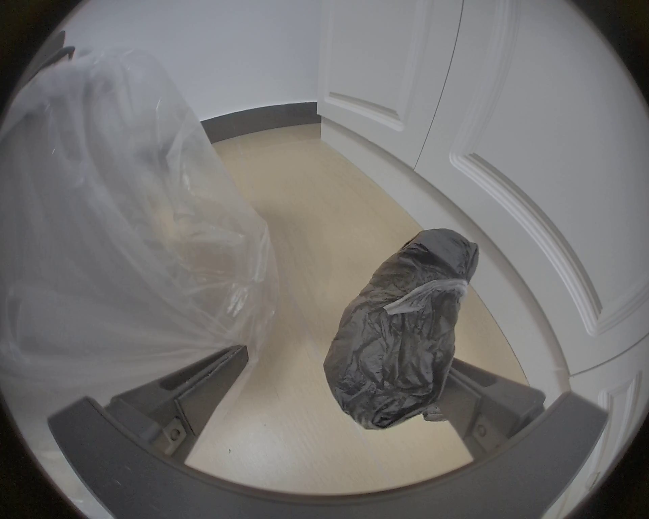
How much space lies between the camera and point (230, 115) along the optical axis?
47.0cm

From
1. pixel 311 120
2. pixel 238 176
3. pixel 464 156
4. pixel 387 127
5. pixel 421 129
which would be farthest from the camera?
pixel 311 120

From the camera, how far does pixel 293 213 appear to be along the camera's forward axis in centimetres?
30.5

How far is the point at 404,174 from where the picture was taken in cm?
28.4

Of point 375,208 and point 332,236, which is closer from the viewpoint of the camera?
point 332,236

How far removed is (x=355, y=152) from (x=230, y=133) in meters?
0.501

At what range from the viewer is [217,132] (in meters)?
0.496

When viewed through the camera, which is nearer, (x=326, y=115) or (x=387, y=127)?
(x=387, y=127)

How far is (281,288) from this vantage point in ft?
0.739

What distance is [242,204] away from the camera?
0.306 metres

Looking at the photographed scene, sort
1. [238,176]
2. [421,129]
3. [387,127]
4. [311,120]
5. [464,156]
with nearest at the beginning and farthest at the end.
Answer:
[464,156] → [421,129] → [387,127] → [238,176] → [311,120]

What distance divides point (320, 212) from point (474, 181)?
0.794 feet

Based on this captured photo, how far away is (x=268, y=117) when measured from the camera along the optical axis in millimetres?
539

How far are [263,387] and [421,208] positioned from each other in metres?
0.356

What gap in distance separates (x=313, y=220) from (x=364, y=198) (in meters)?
0.122

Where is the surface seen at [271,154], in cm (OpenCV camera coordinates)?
(-15.1, -30.2, 44.2)

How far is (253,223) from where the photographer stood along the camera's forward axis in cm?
27.8

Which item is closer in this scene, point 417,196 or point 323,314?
point 323,314

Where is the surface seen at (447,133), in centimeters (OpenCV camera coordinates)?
(16.5, -16.9, 17.2)

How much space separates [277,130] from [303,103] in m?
0.159

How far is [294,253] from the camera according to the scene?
256 mm

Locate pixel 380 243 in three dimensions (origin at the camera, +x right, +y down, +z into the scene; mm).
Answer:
(91, -27, 276)

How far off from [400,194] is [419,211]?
57mm
